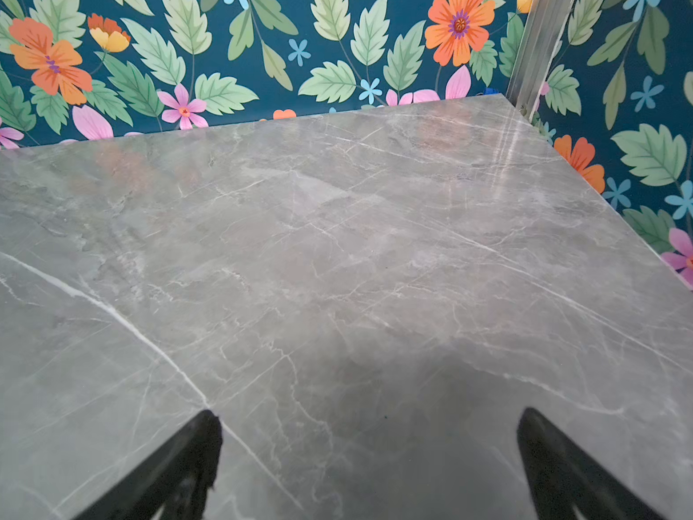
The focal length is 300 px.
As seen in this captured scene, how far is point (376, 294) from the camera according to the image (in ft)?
0.71

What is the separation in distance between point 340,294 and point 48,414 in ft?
0.60

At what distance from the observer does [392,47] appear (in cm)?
37.3

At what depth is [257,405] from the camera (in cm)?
17.6

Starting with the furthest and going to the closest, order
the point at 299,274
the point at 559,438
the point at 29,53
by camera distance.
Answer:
the point at 29,53 > the point at 299,274 > the point at 559,438

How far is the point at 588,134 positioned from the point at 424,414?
384 mm

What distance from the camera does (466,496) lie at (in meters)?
0.14

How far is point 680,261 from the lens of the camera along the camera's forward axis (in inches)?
10.51

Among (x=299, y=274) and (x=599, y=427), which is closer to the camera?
(x=599, y=427)

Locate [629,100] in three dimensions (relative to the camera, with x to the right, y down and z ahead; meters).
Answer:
(0.296, -0.157, 0.294)

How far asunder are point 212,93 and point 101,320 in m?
0.30

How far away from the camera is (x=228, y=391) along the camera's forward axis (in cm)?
18.2

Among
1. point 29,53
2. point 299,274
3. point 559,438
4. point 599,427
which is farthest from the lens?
point 29,53

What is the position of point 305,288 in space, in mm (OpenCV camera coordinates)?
(-29, 19, 223)

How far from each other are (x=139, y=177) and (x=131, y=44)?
6.14 inches

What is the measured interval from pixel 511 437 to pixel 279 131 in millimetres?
364

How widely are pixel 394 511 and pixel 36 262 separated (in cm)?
32.5

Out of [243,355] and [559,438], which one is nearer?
[559,438]

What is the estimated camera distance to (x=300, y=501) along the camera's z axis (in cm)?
14.7

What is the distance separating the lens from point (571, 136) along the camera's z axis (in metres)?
0.38

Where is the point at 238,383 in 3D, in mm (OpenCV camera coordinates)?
(-64, 69, 184)

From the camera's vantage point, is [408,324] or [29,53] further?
[29,53]

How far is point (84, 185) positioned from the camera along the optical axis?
1.080 ft
